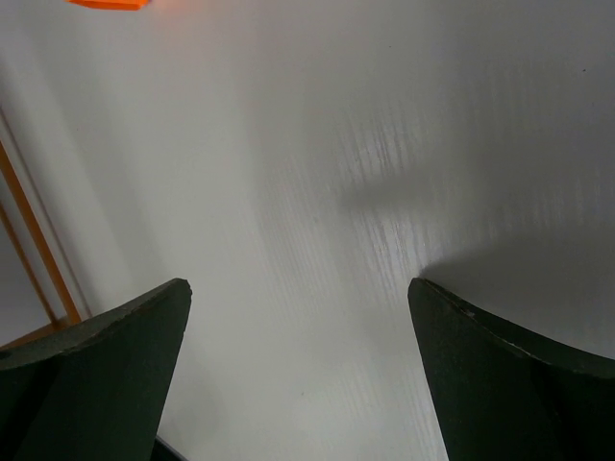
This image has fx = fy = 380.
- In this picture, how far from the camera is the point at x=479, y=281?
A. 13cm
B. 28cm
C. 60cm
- A
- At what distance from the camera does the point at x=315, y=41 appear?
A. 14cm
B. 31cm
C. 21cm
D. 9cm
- A
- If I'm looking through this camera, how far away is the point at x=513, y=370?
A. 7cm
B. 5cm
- A
